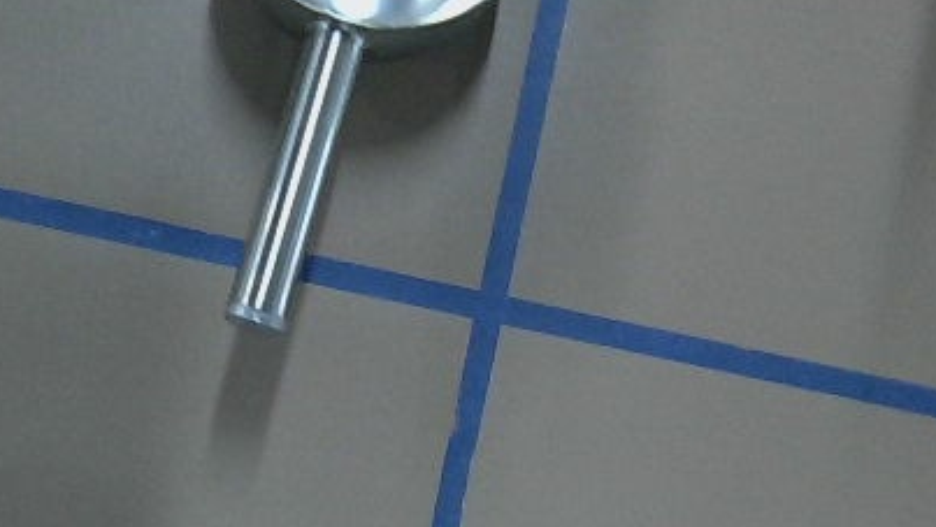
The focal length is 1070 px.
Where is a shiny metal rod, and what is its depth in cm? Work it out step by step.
Position in the image: (330, 52)
Edge pixels: (254, 327), (337, 24)
Span in pixels = sqrt((337 - 254)^2 + (327 - 24)^2) = 314 px
Actual span ≈ 9.7 cm
Distance = focal length * actual span / span in pixels = 1070 * 9.7 / 314 = 33.1 cm
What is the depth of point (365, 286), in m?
0.37
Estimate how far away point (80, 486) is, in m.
0.36
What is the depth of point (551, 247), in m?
0.37
